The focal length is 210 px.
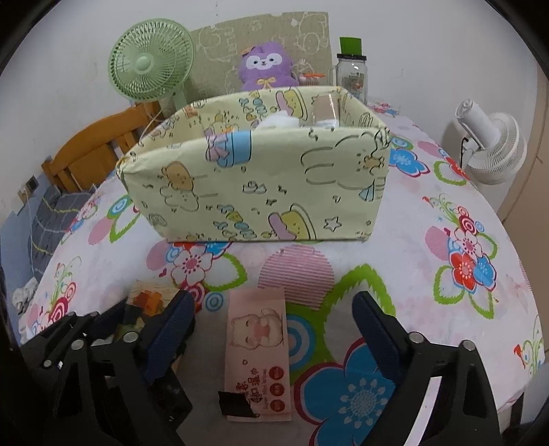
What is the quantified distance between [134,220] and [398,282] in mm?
299

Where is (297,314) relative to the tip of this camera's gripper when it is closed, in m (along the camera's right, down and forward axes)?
(0.016, 0.017, 0.007)

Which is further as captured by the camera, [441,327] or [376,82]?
[376,82]

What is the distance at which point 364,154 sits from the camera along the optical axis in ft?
0.34

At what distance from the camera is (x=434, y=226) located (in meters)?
0.16

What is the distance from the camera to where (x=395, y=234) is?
167mm

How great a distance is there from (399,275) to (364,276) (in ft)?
0.10

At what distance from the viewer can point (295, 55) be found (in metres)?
0.42

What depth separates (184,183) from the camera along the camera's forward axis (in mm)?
127

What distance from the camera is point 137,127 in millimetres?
556

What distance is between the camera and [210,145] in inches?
4.27

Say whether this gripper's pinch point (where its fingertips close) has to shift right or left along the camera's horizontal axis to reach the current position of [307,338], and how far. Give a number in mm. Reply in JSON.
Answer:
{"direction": "right", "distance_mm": 21}

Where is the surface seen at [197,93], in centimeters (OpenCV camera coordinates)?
(-23.5, -44.0, 51.9)

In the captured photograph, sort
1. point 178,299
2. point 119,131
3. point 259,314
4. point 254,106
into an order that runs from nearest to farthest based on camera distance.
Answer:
point 178,299 → point 259,314 → point 254,106 → point 119,131

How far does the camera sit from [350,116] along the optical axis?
0.504ft

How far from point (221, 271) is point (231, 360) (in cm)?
7.5

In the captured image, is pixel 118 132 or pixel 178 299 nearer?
pixel 178 299

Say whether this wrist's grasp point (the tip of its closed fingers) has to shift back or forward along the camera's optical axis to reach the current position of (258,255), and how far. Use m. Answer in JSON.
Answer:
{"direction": "forward", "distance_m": 0.044}

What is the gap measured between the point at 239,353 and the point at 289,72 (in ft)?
1.82

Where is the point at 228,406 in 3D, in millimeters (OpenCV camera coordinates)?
(-26, 101, 92)

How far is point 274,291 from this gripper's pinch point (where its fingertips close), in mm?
16

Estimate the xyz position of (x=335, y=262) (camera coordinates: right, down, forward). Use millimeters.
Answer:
(49, 21, 159)

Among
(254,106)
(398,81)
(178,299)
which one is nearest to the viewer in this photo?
(178,299)

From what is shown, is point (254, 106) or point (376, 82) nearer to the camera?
point (254, 106)

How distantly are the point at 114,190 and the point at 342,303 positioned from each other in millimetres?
411

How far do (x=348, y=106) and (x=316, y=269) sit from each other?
147 millimetres

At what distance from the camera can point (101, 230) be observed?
23.5cm
